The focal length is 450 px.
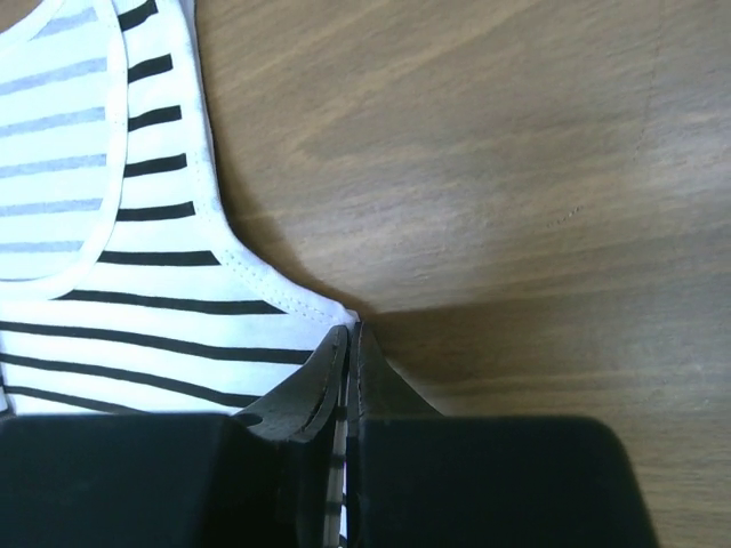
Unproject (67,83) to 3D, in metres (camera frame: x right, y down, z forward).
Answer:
(-0.124, -0.080, 0.185)

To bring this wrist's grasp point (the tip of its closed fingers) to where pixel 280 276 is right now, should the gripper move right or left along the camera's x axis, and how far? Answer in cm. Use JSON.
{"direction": "left", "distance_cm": 2.6}

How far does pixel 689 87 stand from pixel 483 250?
63mm

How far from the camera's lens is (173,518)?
2.9cm

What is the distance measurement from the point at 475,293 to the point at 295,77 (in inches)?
3.59

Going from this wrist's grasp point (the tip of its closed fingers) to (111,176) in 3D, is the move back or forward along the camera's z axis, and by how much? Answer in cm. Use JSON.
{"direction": "forward", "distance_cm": 3.5}

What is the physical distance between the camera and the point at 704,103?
4.20 inches

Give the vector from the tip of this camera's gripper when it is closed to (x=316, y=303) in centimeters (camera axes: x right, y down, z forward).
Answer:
(-1.2, -1.0, 0.7)

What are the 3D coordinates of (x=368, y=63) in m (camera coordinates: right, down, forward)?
(0.000, -0.065, 0.137)

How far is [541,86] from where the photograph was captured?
11.9cm

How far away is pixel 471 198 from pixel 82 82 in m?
0.16

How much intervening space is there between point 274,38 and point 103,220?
0.11m

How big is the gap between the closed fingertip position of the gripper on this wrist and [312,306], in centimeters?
1.9

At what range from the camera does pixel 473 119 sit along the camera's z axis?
0.13m

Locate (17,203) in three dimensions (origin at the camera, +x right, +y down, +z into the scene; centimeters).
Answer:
(-16.8, -3.5, 21.4)

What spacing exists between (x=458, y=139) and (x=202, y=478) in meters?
0.12

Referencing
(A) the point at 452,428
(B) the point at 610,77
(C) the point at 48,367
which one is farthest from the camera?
(C) the point at 48,367

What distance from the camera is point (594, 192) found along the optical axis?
119 mm

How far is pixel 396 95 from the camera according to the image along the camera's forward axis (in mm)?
135

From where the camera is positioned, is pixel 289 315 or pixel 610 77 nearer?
pixel 610 77

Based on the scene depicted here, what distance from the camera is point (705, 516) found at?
122 mm

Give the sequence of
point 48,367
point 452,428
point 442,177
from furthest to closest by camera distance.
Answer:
1. point 48,367
2. point 442,177
3. point 452,428

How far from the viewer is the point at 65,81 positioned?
186mm

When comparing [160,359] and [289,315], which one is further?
[160,359]

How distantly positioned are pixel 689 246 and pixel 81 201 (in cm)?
22.3

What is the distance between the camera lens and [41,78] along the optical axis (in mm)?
191

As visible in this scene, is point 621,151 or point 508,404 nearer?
point 621,151
